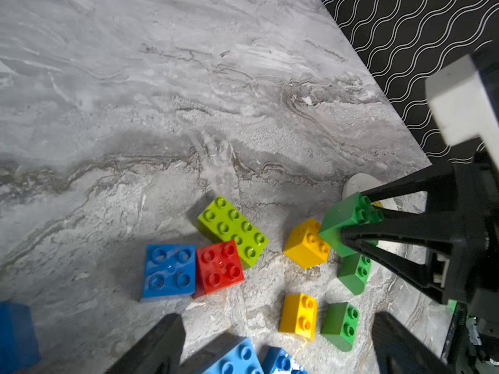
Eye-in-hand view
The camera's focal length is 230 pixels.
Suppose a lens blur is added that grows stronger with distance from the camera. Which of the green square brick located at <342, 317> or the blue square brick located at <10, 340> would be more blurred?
the green square brick
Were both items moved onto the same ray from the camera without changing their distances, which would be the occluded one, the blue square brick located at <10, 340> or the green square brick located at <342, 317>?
the green square brick
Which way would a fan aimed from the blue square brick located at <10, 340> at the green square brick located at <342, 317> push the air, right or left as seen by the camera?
right
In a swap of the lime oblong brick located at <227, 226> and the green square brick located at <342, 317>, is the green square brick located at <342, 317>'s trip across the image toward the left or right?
left
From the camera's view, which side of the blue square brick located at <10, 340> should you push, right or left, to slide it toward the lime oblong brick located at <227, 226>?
left
